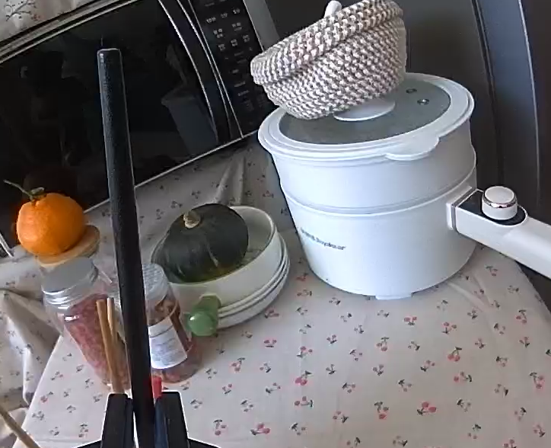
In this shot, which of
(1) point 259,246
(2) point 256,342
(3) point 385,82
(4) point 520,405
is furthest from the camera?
(1) point 259,246

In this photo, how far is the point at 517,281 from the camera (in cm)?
46.5

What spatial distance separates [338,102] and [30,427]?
1.561 feet

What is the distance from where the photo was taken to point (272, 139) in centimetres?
47.6

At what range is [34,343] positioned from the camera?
0.61 metres

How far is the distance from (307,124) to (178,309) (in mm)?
232

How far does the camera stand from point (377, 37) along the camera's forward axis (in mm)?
412

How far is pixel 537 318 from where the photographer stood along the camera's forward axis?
414 mm

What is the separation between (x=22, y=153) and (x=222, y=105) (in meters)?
0.28

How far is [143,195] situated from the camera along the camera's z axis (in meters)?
0.67

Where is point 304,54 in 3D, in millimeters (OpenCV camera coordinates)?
(34, -156, 417)

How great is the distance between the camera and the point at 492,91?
1.737 ft

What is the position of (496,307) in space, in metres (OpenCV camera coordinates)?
(0.234, 0.075, 0.444)

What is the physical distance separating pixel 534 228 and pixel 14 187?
599 mm

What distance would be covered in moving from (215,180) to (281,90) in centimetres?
27.2

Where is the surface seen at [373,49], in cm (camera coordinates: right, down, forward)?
(9.8, -16.2, 41.3)

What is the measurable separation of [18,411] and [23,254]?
0.880 ft

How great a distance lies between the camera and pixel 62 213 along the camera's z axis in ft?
1.60

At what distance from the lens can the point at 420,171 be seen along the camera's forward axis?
0.41 metres

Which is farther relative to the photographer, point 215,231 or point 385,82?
point 215,231

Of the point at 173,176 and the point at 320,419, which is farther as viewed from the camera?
the point at 173,176

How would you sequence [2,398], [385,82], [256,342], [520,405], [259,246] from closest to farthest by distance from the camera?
1. [520,405]
2. [385,82]
3. [256,342]
4. [259,246]
5. [2,398]

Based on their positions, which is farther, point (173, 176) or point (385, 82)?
point (173, 176)
